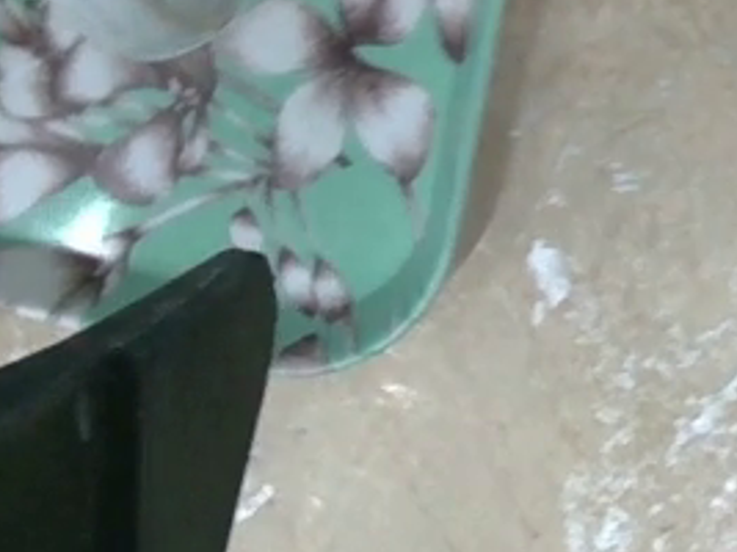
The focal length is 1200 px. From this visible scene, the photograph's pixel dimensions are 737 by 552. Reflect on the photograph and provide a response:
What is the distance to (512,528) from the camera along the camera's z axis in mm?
314

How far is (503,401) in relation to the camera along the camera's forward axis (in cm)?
30.4

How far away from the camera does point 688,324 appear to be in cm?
28.3

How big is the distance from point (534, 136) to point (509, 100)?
0.010 metres

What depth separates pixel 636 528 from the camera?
0.995ft

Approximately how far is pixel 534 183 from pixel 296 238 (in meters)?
0.060

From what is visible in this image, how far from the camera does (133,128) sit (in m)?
0.307

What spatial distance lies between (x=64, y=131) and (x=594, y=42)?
0.435ft

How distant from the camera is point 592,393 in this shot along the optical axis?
0.971ft

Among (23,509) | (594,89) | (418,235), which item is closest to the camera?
(23,509)

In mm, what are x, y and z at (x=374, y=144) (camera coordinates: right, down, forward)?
(2, -31, 289)

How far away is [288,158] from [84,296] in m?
0.062

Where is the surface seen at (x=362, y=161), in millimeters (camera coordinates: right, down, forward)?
(-1, -27, 292)

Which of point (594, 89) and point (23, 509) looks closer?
point (23, 509)

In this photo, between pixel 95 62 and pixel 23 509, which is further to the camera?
pixel 95 62

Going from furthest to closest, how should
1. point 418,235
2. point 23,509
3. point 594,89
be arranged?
point 418,235, point 594,89, point 23,509

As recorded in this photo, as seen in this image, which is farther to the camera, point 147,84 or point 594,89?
point 147,84

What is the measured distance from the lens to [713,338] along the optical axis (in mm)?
282

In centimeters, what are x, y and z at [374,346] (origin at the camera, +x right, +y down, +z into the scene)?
(0.2, 1.6, 28.7)

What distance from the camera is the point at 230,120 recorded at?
11.77 inches

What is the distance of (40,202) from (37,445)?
0.757 feet

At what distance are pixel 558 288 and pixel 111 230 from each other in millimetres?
112

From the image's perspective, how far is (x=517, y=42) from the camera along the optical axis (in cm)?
27.6
